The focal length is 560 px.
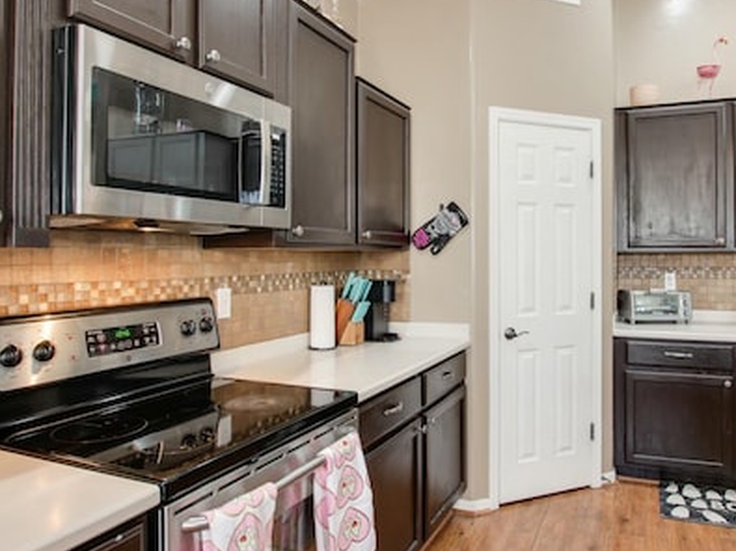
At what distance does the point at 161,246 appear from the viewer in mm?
1971

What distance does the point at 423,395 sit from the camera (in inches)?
95.0

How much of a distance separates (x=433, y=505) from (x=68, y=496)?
1741 millimetres

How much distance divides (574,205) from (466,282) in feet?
2.61

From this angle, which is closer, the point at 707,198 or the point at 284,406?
the point at 284,406

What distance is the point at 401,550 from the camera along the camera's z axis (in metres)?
2.25

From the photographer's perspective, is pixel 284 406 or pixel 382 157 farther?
pixel 382 157

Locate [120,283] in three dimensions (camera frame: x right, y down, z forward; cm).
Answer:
(-76, 2, 183)

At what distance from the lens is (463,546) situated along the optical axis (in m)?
2.66

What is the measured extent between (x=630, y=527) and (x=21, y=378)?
8.77 ft

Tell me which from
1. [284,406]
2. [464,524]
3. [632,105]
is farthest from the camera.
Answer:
[632,105]

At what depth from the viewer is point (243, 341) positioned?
2.34m

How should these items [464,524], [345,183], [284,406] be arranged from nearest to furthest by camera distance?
[284,406]
[345,183]
[464,524]

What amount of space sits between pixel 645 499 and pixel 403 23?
9.58 feet

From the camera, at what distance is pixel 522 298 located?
9.82ft

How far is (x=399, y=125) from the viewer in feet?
9.44

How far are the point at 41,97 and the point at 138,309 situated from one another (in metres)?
0.77

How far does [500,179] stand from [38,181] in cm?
221

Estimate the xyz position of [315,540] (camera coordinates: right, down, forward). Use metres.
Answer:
(-0.14, 0.73, 1.65)

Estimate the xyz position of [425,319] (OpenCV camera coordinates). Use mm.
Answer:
(317, 226, 3020)

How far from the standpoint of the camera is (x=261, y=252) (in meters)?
2.45

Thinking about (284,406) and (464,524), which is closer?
(284,406)

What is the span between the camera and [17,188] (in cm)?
116
